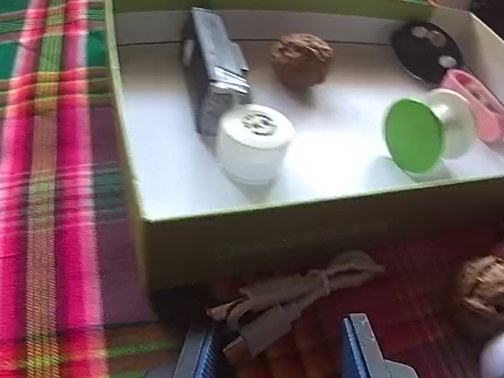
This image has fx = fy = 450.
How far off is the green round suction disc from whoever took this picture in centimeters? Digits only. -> 18.4
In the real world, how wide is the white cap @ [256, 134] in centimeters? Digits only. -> 2.5
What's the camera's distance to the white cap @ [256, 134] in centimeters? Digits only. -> 16.0
